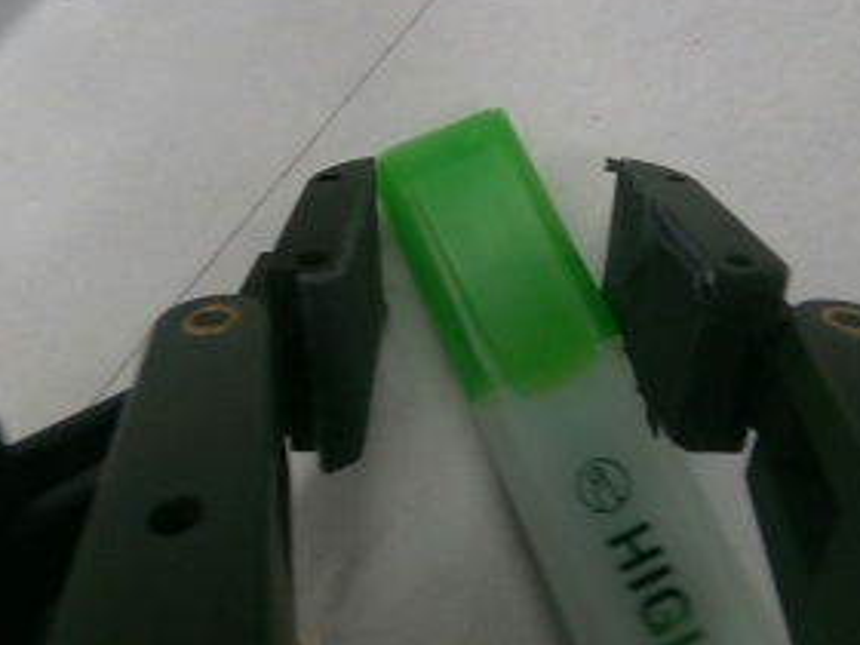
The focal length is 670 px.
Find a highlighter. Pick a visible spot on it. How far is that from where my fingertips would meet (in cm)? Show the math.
Where the fingertips would meet: at (481, 250), depth ≈ 10.8 cm
Highlighter: at (502, 281), depth ≈ 9.3 cm
Ahead = object depth − fingertip depth = 9.3 − 10.8 = -1.5 cm
Right of the fingertips ≈ 0.2 cm
Down from the fingertips ≈ 0.5 cm
Straight-line distance = √(ahead² + right² + down²) = √((-1.5)² + 0.2² + 0.5²) = 1.6 cm
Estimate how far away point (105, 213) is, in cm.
11.1
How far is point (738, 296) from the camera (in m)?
0.071
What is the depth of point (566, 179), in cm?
11.3
